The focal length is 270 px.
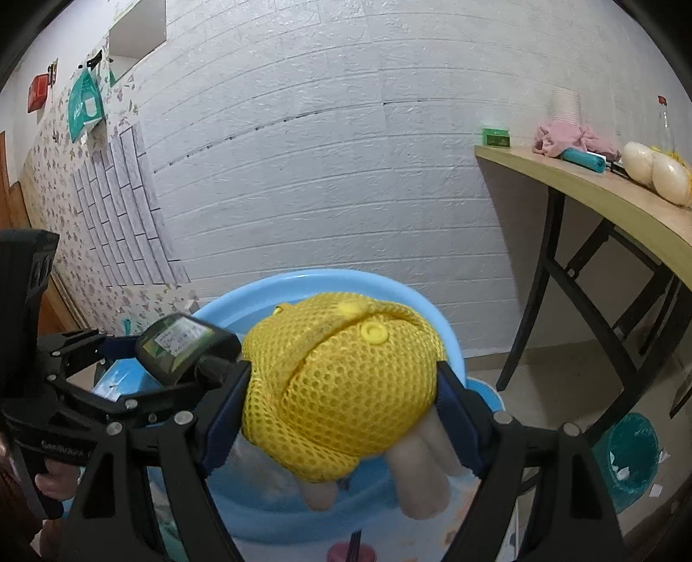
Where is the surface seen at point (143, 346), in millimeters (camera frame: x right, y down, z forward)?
(-150, 42, 155)

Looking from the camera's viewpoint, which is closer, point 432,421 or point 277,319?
point 432,421

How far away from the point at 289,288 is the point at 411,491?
23.9 cm

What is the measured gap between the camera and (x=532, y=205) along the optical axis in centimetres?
51.9

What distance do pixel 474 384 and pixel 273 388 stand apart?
0.741ft

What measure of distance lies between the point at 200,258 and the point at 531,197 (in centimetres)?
96.3

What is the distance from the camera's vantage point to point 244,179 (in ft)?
1.962

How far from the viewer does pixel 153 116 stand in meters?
0.493

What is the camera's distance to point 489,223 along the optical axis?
1.873 ft

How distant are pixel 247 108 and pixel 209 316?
0.526 metres

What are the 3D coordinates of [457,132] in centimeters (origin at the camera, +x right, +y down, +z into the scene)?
(25.0, -34.9, 46.8)

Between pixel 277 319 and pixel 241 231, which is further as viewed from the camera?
pixel 241 231

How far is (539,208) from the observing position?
20.32 inches

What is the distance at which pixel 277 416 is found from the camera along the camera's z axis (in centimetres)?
8.3

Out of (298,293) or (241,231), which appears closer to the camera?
(298,293)

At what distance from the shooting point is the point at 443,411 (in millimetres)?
87

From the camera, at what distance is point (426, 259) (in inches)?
25.81
